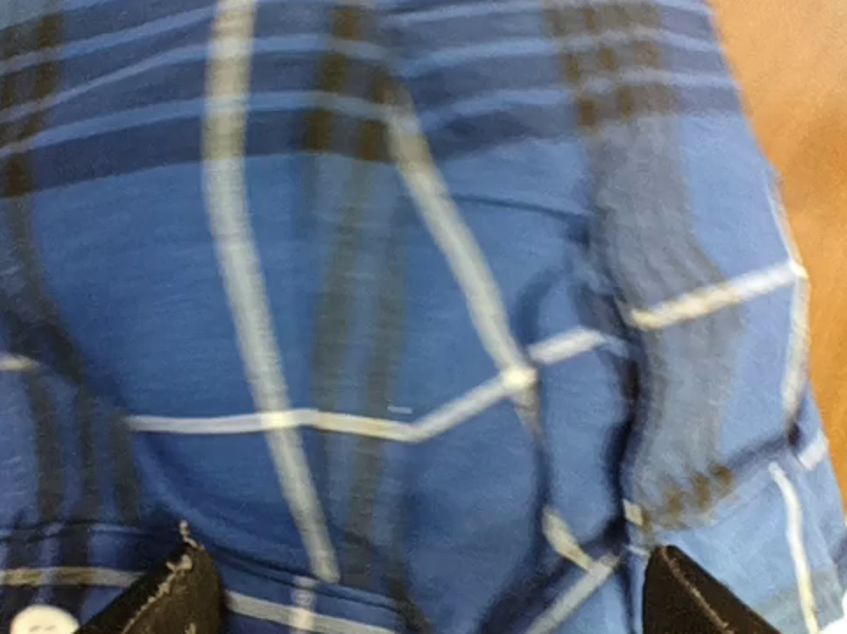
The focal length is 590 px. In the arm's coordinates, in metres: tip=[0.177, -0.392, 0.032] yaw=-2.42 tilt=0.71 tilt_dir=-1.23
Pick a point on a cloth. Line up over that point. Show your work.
Cloth: at (312, 210)
Going straight down, the gripper lands at: (424, 579)
Error right in the image ~ -0.021 m
Error up in the image ~ 0.064 m
Image right, in the arm's axes = (cos(yaw), sin(yaw)) = (cos(-2.42), sin(-2.42)) = (-0.751, -0.661)
Image up, in the arm's axes = (-sin(yaw), cos(yaw)) = (0.661, -0.751)
Move = error right * image right + error up * image up = -0.021 * (-0.751, -0.661) + 0.064 * (0.661, -0.751) = (0.058, -0.034) m
New position = tip + move = (0.177, -0.392) + (0.058, -0.034) = (0.235, -0.426) m
Distance to move = sqrt(0.058**2 + (-0.034)**2) = 0.067 m
Lined up already (within 0.02 m)? 0.067 >= 0.02, so no
